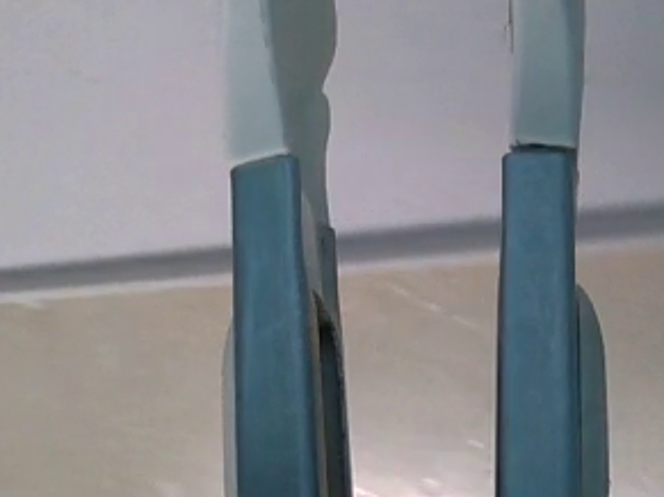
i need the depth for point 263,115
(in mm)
85 mm
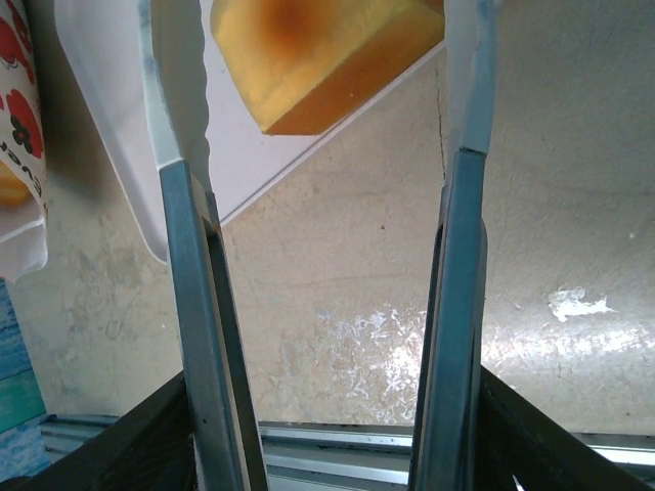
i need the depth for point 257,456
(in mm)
80 mm
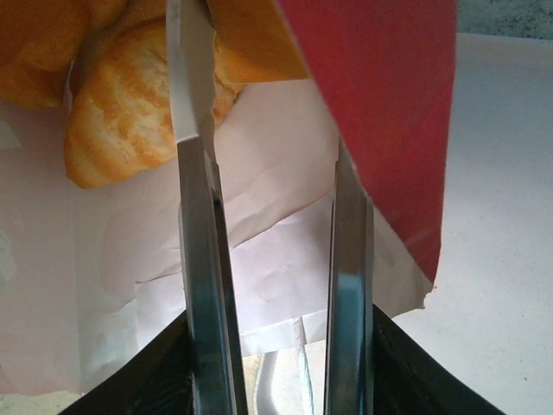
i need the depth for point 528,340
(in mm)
189 mm
